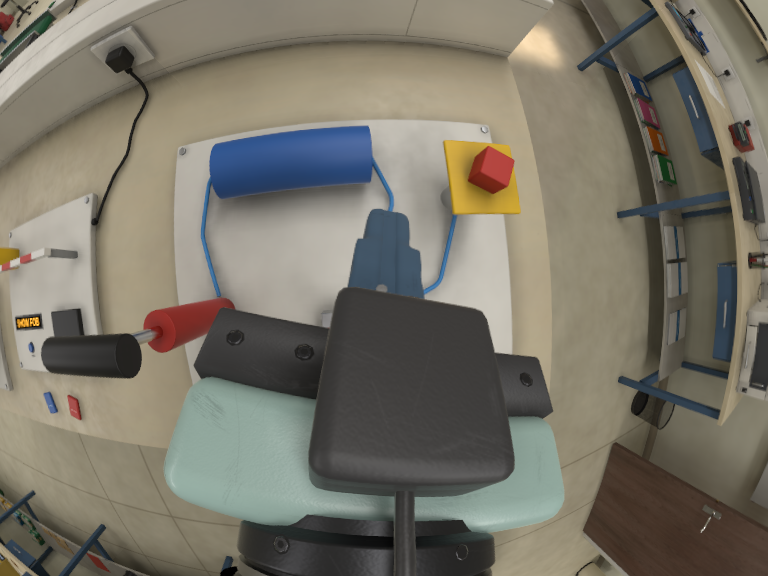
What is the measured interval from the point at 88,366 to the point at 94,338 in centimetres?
1.6

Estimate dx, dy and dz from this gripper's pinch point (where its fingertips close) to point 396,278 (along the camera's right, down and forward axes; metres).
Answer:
(0.004, 0.026, -0.047)

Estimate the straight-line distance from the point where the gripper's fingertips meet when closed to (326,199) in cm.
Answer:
22.7

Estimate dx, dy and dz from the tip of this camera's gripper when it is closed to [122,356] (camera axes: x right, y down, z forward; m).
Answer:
(-0.132, 0.064, -0.049)

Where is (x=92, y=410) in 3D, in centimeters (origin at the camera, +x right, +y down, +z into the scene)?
(-53.0, 22.3, 32.2)

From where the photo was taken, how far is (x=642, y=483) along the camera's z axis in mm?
1147

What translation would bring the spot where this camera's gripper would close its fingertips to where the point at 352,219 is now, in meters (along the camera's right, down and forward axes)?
(-0.039, -0.056, 0.205)

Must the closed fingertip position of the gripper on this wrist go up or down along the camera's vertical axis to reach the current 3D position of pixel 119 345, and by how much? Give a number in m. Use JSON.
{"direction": "down", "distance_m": 0.058}

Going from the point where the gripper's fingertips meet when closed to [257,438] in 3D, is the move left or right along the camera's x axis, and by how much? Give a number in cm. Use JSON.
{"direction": "left", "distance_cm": 2.5}

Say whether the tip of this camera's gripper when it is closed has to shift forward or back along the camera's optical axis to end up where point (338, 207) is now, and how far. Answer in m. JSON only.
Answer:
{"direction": "forward", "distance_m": 0.202}

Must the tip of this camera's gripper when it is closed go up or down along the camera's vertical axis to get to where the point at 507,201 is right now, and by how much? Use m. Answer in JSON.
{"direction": "up", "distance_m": 0.061}

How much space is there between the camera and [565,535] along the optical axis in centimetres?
154.1

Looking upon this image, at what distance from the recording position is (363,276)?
10.6 cm

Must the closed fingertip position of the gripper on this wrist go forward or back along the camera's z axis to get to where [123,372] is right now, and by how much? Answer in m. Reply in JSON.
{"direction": "back", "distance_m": 0.051}

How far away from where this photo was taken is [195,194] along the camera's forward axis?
0.329 meters

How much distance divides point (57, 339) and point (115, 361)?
0.211 feet

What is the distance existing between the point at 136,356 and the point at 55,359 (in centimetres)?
6.3

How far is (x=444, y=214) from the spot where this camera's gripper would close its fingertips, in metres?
0.244

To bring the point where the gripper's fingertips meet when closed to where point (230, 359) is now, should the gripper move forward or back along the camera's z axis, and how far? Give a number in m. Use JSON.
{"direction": "back", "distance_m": 0.094}

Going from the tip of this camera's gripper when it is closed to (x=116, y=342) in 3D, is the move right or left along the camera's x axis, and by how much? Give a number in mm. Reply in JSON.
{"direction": "left", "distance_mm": 133}
